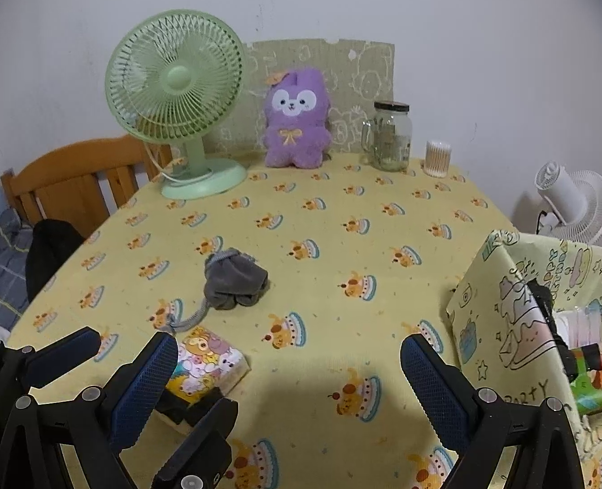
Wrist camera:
- closer: the spot at (x=303, y=59) or the spot at (x=324, y=428): The spot at (x=324, y=428)
- farther item, the spot at (x=198, y=88) vs the spot at (x=199, y=153): The spot at (x=199, y=153)
- true distance the spot at (x=403, y=155) to the spot at (x=303, y=59): 302 mm
- the spot at (x=403, y=155) depth from viewpoint: 512 mm
- distance from camera to the spot at (x=381, y=71): 513 mm
- the spot at (x=263, y=86) z distance from camera: 553 mm
- 3D dist the spot at (x=198, y=88) to the spot at (x=263, y=86): 269 mm
